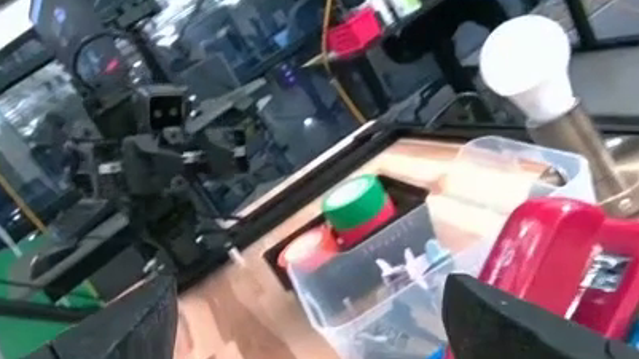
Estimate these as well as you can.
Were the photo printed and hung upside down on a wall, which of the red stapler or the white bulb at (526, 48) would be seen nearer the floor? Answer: the white bulb
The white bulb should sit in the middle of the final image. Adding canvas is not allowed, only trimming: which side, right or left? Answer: left
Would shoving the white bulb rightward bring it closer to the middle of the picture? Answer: no
